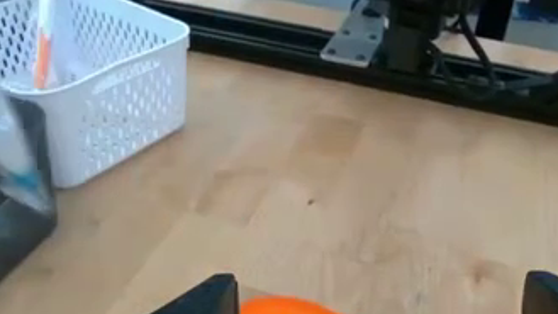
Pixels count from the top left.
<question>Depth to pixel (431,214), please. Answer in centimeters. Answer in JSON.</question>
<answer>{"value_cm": 39.8}</answer>
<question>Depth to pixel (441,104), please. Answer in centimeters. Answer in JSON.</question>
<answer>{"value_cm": 52.9}</answer>
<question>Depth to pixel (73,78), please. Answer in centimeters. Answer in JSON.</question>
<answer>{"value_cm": 55.1}</answer>
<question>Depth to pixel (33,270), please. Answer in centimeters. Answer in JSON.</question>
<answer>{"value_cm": 35.1}</answer>
